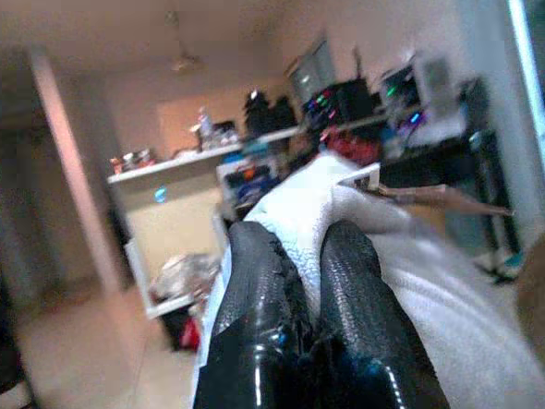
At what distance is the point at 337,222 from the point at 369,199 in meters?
0.019

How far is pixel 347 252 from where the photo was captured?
7.5 cm

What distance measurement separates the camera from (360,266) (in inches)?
2.82

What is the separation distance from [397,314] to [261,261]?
26 mm

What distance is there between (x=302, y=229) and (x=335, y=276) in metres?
0.015

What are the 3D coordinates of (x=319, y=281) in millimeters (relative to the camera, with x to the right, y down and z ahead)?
(9, 15, 71)

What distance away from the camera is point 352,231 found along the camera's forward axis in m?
0.085

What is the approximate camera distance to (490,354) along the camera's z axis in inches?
3.52

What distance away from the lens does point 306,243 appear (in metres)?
0.078

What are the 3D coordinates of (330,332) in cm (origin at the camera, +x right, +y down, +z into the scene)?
(1.0, 2.1, 6.2)

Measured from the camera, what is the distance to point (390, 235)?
0.345 ft

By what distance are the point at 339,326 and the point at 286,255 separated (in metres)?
0.019

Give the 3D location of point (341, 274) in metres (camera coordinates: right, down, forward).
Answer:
(0.013, 0.013, 0.069)

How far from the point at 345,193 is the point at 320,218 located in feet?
0.047

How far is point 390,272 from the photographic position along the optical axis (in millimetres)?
94

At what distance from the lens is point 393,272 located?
0.309ft

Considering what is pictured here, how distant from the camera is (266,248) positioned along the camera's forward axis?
0.076 meters
